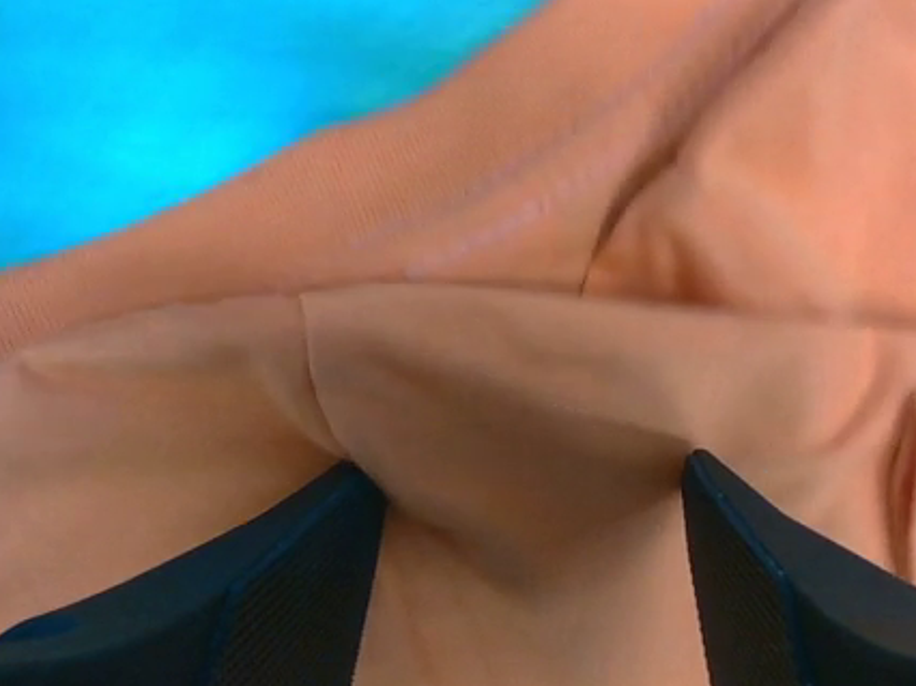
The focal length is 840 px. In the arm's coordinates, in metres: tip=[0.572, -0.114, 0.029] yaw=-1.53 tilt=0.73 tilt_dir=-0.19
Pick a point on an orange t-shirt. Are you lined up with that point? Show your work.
Orange t-shirt: pixel (837, 203)
Spot straight below the gripper: (530, 456)
Error right in the image ≈ 0.058 m
Error up in the image ≈ 0.044 m
Image right, in the arm's axes = (cos(yaw), sin(yaw)) = (cos(-1.53), sin(-1.53)) = (0.041, -0.999)
Image up, in the arm's axes = (-sin(yaw), cos(yaw)) = (0.999, 0.041)
Move = error right * image right + error up * image up = 0.058 * (0.041, -0.999) + 0.044 * (0.999, 0.041) = (0.046, -0.056) m
New position = tip + move = (0.572, -0.114) + (0.046, -0.056) = (0.618, -0.170) m
Distance to move = sqrt(0.046^2 + (-0.056)^2) = 0.072 m
Lined up (within 0.02 m)? 0.072 >= 0.02, so no
